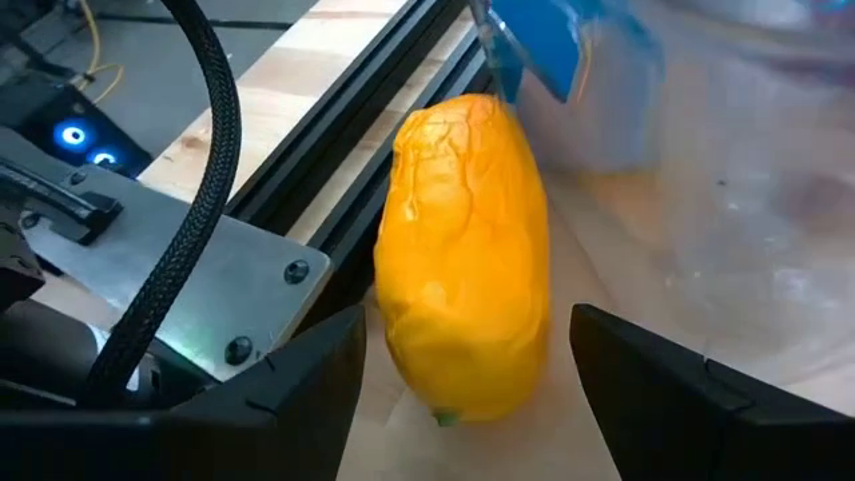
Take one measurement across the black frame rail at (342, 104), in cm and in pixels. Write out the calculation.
Real size ~ 2.6 cm
Opposite edges: (327, 92), (369, 126)
Size in pixels = sqrt((369 - 327)**2 + (126 - 92)**2) = 54 px
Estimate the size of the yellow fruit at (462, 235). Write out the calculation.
Real size ~ 9.4 cm
Opposite edges: (462, 96), (462, 420)
Size in pixels = 420 - 96 = 324 px
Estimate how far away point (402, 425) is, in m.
0.13
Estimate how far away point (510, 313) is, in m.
0.10
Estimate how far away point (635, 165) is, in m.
0.16
